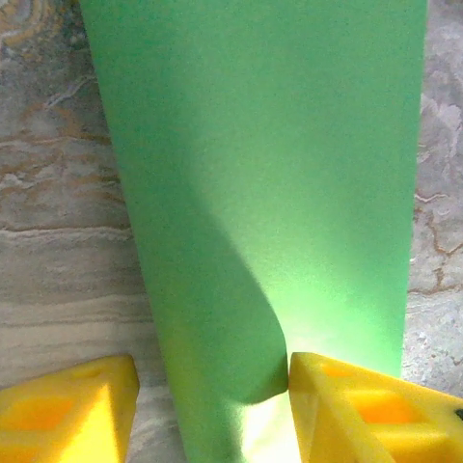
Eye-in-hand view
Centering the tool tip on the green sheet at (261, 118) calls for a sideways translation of 0.012 m to the right.
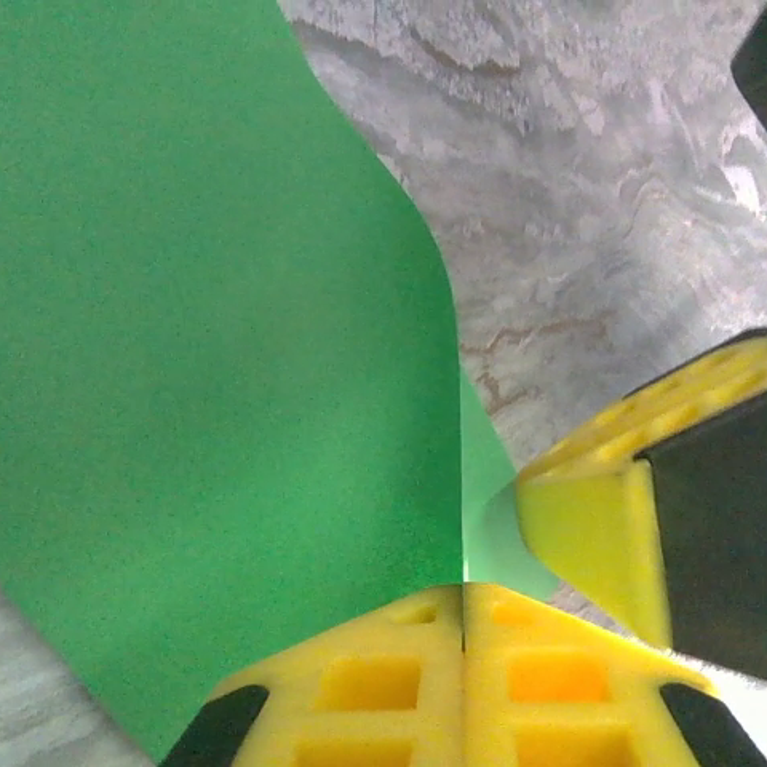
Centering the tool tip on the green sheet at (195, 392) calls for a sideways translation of 0.047 m to the left.
